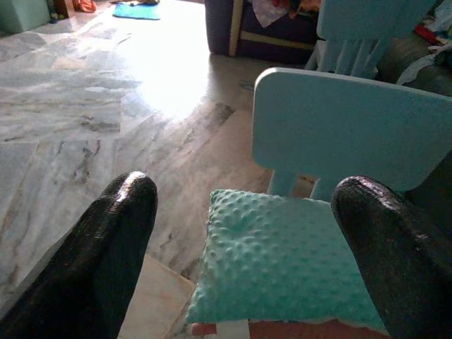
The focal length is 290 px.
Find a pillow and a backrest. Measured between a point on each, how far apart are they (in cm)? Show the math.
Pillow: at (278, 260), depth ≈ 44.9 cm
Backrest: at (332, 127), depth ≈ 51.6 cm
Offset across the image ≈ 24.4 cm
Depth offset = 51.6 - 44.9 = 6.7 cm
Distance = sqrt(offset across the image^2 + depth offset^2) = sqrt(24.4^2 + 6.7^2) = 25.3 cm
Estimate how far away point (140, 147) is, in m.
1.269
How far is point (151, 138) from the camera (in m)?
1.319
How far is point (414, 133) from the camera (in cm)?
51.1
